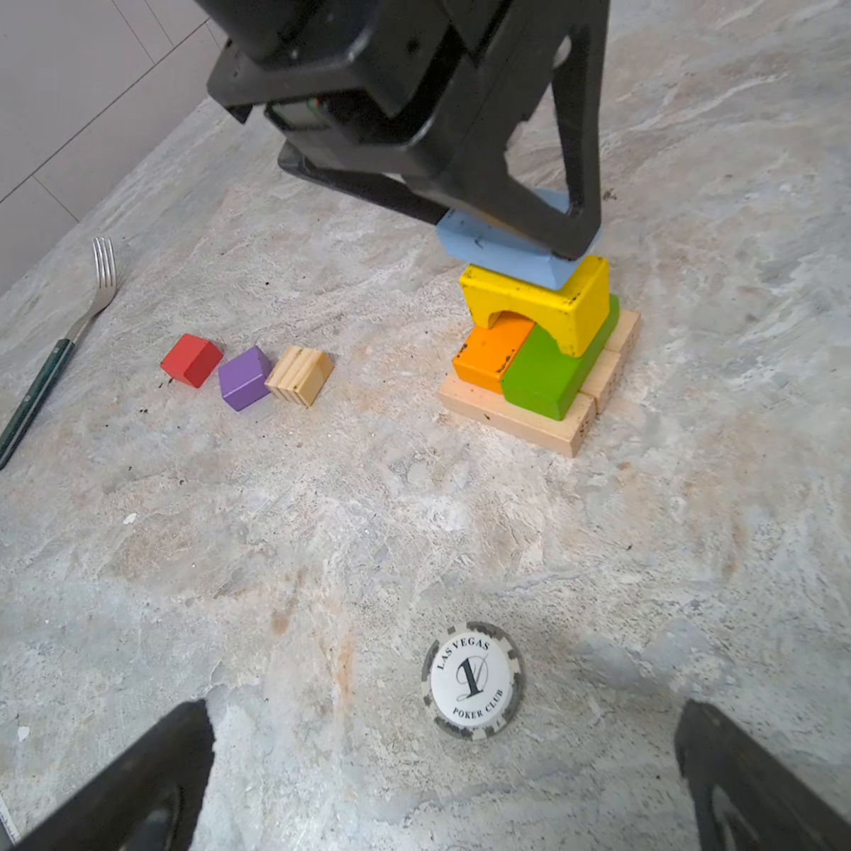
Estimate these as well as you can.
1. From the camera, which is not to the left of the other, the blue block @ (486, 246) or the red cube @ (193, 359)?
The blue block
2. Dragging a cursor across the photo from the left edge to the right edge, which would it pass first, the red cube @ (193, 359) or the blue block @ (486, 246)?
The red cube
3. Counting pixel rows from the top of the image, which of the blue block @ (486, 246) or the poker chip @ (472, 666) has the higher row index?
The poker chip
